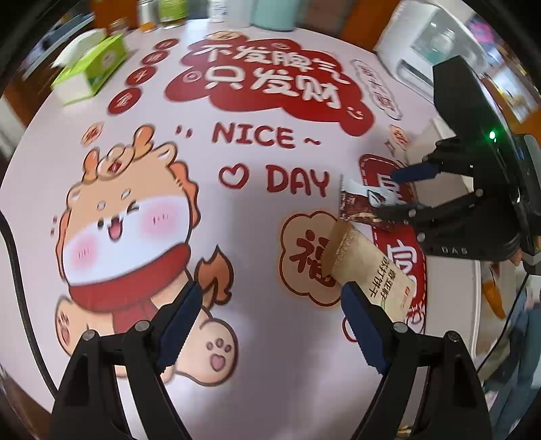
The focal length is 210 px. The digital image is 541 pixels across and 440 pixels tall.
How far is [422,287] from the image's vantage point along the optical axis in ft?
0.670

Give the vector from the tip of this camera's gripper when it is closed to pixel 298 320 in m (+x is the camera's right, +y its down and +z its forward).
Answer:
(0.026, 0.046, 0.039)

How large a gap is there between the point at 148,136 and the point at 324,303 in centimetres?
25.5

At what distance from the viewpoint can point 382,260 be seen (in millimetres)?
187

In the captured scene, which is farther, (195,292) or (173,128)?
(173,128)

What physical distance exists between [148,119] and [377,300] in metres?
0.324

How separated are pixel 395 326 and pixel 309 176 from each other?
0.172m

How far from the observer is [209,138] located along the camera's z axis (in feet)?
0.667

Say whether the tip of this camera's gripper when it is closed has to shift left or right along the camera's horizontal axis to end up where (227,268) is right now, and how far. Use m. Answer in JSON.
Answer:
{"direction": "left", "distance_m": 0.035}

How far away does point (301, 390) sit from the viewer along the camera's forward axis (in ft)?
0.494

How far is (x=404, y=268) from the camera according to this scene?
0.206 meters

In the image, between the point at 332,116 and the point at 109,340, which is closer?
the point at 109,340

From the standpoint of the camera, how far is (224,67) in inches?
9.70

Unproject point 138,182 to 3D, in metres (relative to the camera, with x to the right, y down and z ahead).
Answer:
(-0.130, -0.047, 0.175)

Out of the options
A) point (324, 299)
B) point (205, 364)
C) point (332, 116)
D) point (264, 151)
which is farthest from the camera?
point (332, 116)

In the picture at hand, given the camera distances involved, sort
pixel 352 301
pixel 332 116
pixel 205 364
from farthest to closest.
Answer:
pixel 332 116 → pixel 205 364 → pixel 352 301

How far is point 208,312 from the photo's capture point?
0.519 ft

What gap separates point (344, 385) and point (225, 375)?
0.119m

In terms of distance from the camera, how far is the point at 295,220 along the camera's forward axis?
0.640 ft

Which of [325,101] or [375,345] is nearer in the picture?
[375,345]

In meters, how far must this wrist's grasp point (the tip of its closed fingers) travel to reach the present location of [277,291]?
0.048

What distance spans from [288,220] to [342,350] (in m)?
0.138

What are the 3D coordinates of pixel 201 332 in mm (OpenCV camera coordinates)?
(-56, 85, 152)

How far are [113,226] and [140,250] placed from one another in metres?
0.041

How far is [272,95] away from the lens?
24.1cm

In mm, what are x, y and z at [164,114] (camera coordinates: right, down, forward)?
(-128, -140, 203)

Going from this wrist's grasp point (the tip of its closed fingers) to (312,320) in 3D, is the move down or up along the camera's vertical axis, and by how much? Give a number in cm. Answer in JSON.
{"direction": "down", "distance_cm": 4.7}
